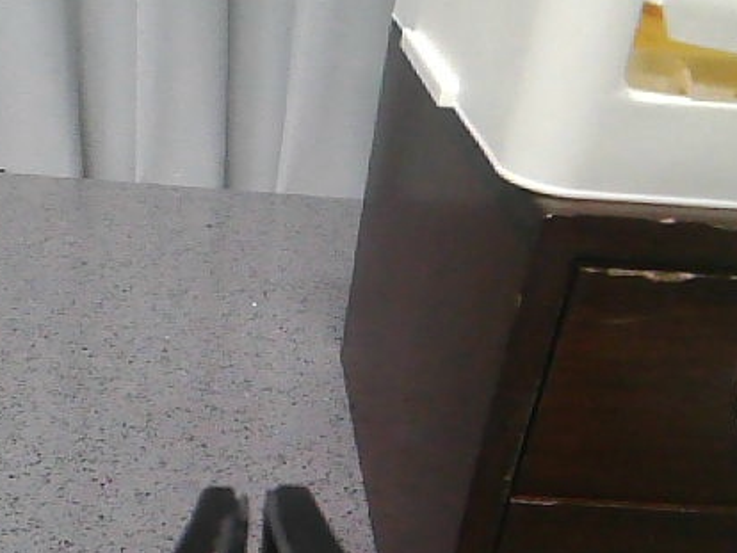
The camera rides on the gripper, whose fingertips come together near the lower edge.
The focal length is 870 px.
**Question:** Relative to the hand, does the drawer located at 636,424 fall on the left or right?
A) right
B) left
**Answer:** A

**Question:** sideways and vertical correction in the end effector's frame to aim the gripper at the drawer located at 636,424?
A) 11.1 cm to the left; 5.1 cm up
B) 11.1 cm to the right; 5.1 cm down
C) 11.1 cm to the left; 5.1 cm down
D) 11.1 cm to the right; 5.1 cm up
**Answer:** B

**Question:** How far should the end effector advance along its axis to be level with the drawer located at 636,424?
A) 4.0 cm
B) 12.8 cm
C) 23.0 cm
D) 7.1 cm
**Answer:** B

